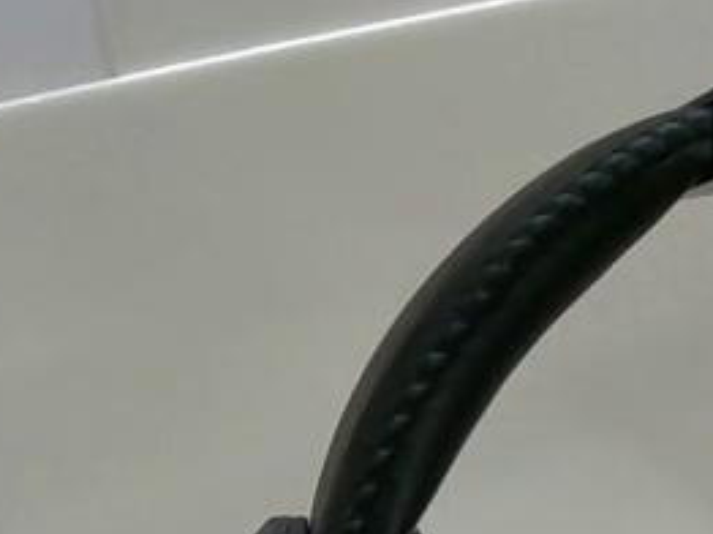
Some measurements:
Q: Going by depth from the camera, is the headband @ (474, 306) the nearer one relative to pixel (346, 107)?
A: Yes.
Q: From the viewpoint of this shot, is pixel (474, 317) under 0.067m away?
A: No.
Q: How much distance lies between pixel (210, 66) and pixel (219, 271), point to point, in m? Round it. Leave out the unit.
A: 0.11
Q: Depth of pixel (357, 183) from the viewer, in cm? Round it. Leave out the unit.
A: 59
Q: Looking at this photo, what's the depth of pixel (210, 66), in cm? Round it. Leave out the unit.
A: 54
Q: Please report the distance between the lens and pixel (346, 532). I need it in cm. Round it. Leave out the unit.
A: 11
